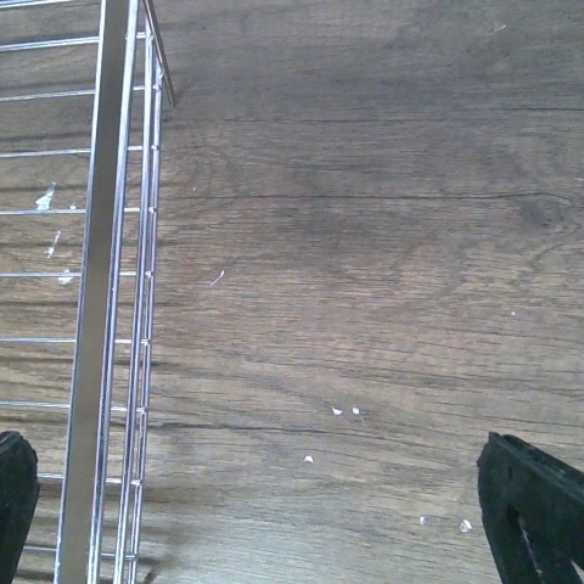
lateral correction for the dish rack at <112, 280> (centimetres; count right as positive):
-3.9
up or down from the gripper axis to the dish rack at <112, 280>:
up
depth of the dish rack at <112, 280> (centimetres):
12.8
